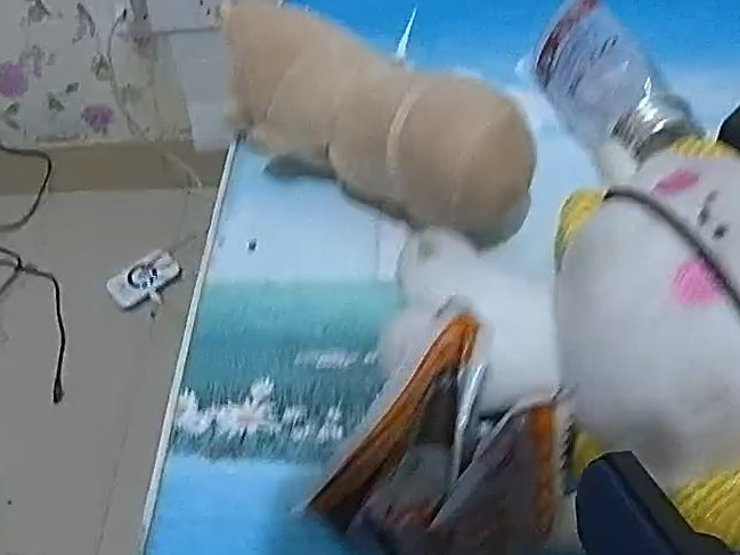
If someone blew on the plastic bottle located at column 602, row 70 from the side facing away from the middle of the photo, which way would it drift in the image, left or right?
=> Left.
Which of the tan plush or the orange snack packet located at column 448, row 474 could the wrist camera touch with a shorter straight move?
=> The orange snack packet.
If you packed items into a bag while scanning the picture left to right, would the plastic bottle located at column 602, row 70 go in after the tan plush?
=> Yes.
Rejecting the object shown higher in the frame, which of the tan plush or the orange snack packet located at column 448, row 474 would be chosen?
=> The orange snack packet.
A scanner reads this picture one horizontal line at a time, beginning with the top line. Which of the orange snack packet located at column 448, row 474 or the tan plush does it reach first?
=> The tan plush.
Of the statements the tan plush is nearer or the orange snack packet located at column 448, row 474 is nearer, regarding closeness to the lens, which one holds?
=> The orange snack packet is nearer.
